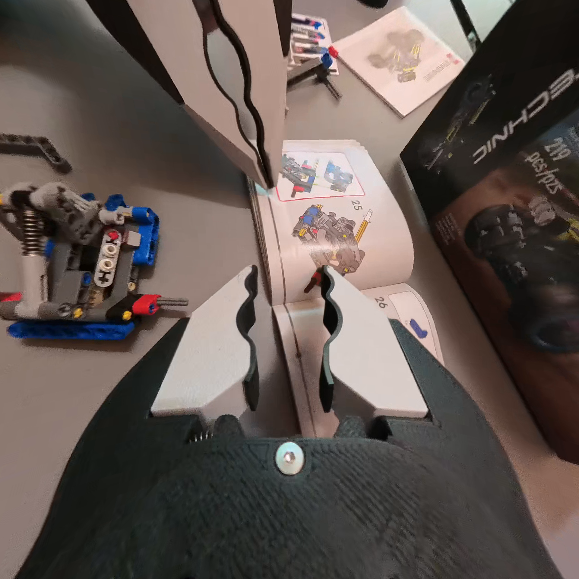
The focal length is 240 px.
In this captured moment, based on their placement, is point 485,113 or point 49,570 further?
point 485,113

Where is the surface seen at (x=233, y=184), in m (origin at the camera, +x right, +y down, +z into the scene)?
(-0.041, -0.078, 0.181)

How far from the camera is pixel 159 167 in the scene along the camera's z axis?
0.567ft

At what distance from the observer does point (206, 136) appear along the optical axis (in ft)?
0.615

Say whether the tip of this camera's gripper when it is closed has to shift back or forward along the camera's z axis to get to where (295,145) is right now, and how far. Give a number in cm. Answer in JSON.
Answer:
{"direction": "forward", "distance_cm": 4.5}

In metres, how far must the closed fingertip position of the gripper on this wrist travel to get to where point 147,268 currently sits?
0.089

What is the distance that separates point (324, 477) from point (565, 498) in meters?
0.238

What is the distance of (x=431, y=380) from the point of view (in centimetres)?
7.0

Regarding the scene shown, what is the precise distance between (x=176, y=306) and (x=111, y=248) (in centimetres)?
4.6

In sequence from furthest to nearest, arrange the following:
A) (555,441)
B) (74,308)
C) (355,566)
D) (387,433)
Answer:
1. (555,441)
2. (74,308)
3. (387,433)
4. (355,566)

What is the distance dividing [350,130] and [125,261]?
21.1cm

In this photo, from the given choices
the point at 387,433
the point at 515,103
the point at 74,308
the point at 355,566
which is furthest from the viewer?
the point at 515,103

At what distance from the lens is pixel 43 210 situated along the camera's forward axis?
98 mm

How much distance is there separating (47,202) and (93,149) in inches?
4.03

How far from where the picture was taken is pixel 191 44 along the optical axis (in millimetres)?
111

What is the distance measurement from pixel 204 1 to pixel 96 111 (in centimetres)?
11.4

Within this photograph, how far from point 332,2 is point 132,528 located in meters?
0.425

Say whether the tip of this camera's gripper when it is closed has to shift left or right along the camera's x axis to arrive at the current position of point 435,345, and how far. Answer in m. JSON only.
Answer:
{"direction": "right", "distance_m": 0.096}

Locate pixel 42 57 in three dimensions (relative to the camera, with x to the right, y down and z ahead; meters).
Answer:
(-0.181, -0.170, 0.178)

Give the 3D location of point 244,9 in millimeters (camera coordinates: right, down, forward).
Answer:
(-20, -126, 109)

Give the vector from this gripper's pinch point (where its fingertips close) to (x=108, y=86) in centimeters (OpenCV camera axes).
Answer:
(-13.6, -13.8, 3.0)

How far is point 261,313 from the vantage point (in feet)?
0.522

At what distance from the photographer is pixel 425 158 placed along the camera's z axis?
0.191m

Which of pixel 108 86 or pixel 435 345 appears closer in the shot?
pixel 435 345

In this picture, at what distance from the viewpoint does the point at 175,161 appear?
177 millimetres

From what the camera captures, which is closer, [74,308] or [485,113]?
[74,308]

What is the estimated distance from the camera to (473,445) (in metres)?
0.056
